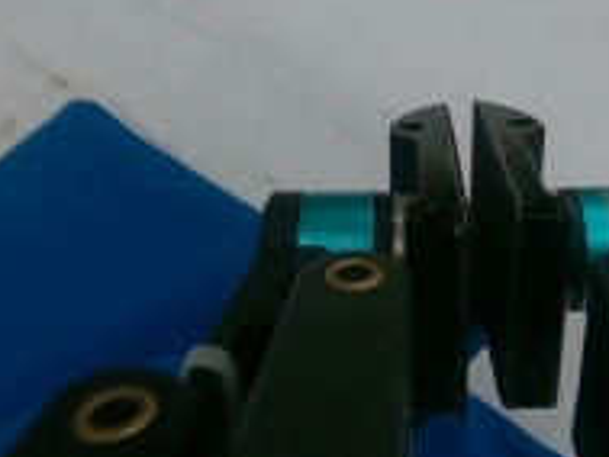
| camera depth of the spot at x=88, y=358 | 6.9 inches. |
| camera depth of the spot at x=397, y=384 | 2.3 inches. |
| camera depth of the spot at x=62, y=24 | 9.1 inches. |
| camera depth of the spot at x=446, y=165 | 3.7 inches. |
| camera depth of the spot at x=320, y=101 | 8.1 inches. |
| camera depth of the spot at x=439, y=371 | 3.5 inches. |
| viewer distance to the spot at x=53, y=139 | 8.0 inches. |
